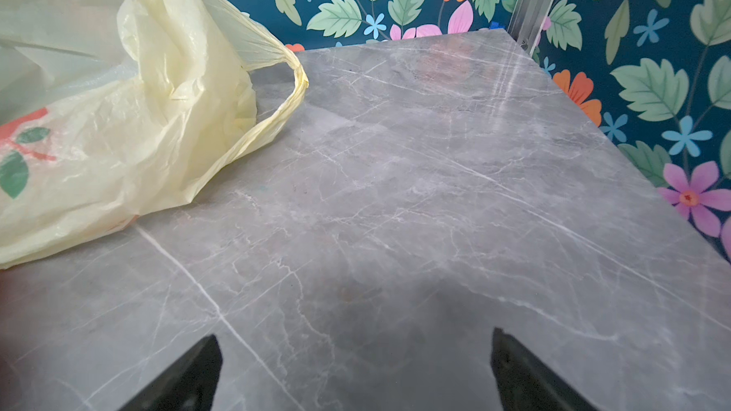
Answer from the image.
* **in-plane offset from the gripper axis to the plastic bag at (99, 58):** 286 mm to the left, 72 mm up.
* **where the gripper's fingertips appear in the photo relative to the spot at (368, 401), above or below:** Above.
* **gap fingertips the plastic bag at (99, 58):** 412 mm.
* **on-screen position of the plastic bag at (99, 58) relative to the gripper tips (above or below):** Above.
